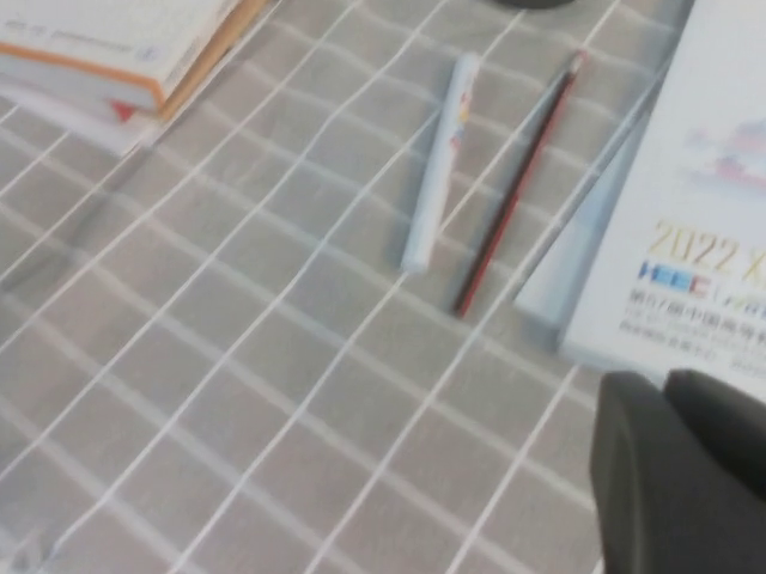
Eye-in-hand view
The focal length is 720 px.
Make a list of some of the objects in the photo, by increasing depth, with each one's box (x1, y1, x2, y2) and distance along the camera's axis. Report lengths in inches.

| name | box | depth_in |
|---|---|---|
| white book | [561, 0, 766, 399] | 13.2 |
| white book | [513, 117, 648, 350] | 14.0 |
| white pen | [401, 54, 480, 273] | 14.9 |
| white book | [0, 0, 238, 111] | 16.5 |

